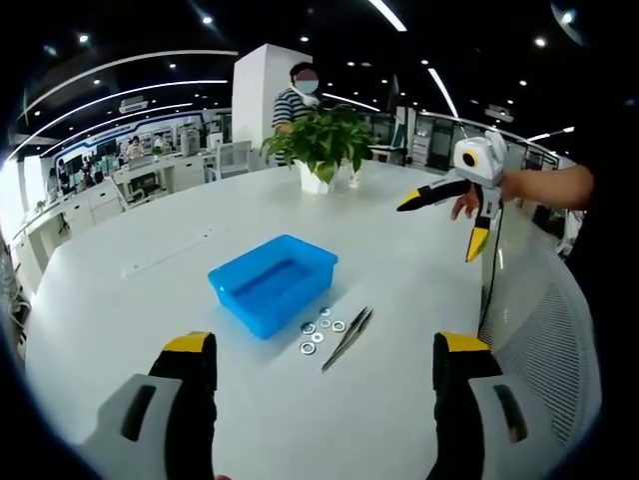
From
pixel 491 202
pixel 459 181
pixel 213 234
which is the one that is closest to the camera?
pixel 491 202

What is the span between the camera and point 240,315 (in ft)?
0.79

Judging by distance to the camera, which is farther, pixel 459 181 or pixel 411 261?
pixel 411 261

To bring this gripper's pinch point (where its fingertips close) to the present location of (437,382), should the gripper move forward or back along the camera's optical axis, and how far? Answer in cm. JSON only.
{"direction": "back", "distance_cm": 4.5}

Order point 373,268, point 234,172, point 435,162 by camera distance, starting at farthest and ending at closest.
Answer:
point 435,162, point 234,172, point 373,268

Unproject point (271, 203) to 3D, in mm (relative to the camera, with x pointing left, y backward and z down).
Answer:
(175, -685, -123)

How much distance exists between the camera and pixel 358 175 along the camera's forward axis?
0.85 metres

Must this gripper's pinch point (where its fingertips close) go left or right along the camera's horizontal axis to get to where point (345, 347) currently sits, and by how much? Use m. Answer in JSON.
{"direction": "right", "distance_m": 0.025}

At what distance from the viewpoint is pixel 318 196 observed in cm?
76.3

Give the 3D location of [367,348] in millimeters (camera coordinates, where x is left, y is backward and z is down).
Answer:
(-56, -238, 137)

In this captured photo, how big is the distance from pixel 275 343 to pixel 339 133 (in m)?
0.64

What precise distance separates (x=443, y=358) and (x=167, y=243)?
575mm

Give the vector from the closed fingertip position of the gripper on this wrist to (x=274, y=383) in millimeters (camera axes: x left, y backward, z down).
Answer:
(58, -75, 100)

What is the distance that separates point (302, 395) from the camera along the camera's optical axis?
0.18 m

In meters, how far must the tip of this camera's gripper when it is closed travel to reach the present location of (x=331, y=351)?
0.14

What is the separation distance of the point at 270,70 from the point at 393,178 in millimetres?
2863

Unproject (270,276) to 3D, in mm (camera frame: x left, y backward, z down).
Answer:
(92, -352, 62)

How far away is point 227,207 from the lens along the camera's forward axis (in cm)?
64.5

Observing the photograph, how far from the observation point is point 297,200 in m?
0.72

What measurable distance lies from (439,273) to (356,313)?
208 millimetres

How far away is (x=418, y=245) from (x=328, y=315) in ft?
0.99

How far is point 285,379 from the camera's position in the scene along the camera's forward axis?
0.645 feet

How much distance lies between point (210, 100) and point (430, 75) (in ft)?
18.50

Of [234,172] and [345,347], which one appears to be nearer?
[345,347]

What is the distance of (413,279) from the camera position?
1.183 feet

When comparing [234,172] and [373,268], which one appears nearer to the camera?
[373,268]

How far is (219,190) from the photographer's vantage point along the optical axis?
0.83 meters
